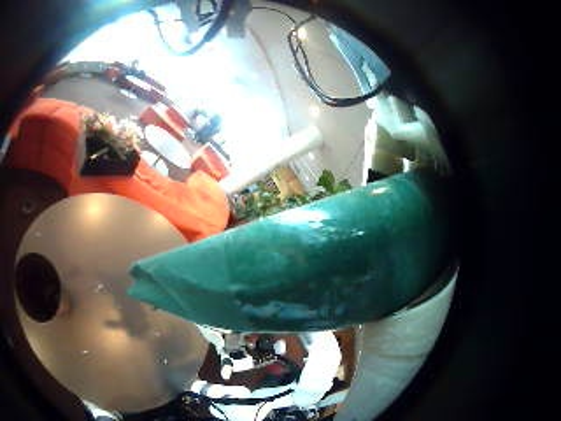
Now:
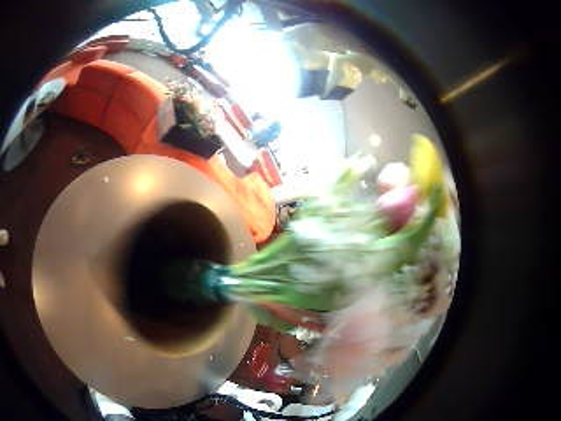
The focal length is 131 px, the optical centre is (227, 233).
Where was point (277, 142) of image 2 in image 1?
[221, 135]
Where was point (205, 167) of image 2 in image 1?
[129, 184]
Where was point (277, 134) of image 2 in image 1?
[219, 127]
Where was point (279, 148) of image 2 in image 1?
[224, 140]
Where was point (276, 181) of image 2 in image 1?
[223, 173]
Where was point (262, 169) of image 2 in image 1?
[206, 165]
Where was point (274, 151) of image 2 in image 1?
[220, 144]
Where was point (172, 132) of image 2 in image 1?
[87, 164]
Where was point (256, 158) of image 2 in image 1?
[198, 156]
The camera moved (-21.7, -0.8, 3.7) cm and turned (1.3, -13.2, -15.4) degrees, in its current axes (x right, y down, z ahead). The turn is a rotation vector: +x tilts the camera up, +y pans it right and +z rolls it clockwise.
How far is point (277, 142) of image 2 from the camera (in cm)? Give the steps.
Same point in image 1: (221, 135)
Lens distortion: too large to triangulate
Depth by eye ≈ 416.3 cm
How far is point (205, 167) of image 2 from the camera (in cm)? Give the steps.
Same point in image 1: (129, 184)
Lens distortion: too large to triangulate
Depth by eye ≈ 78.1 cm
